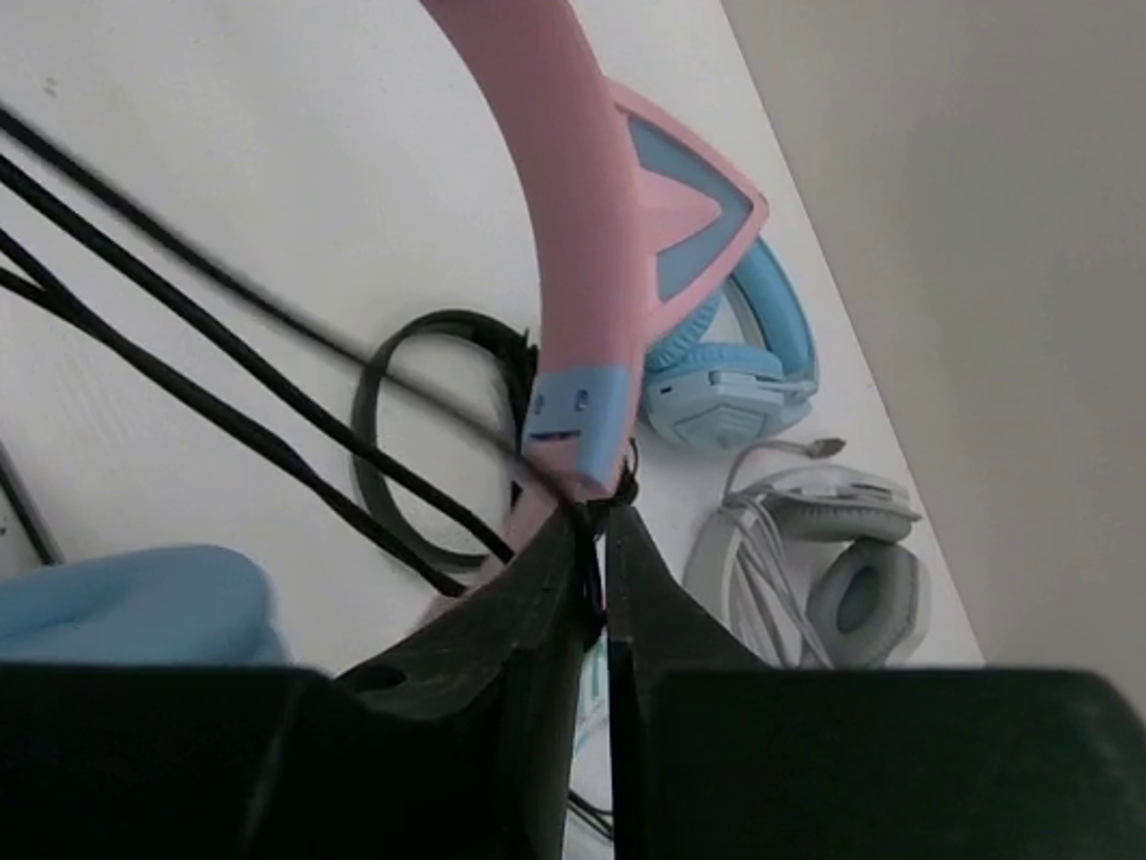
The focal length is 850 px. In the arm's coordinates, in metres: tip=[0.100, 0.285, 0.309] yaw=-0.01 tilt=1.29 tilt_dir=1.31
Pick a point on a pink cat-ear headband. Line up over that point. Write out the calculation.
Pink cat-ear headband: at (636, 242)
Spot straight below the gripper: (154, 622)
Error right in the picture ~ 0.001 m
Error up in the picture ~ 0.053 m
Picture right, in the arm's axes = (cos(yaw), sin(yaw)) = (cos(-0.01), sin(-0.01)) = (1.000, -0.010)
Picture up, in the arm's axes = (-sin(yaw), cos(yaw)) = (0.010, 1.000)
Move = error right * picture right + error up * picture up = 0.001 * (1.000, -0.010) + 0.053 * (0.010, 1.000) = (0.002, 0.053) m
New position = tip + move = (0.100, 0.285) + (0.002, 0.053) = (0.102, 0.338) m
Distance to move = sqrt(0.002**2 + 0.053**2) = 0.053 m
Lined up to begin with (within 0.02 m)? 0.053 >= 0.02, so no
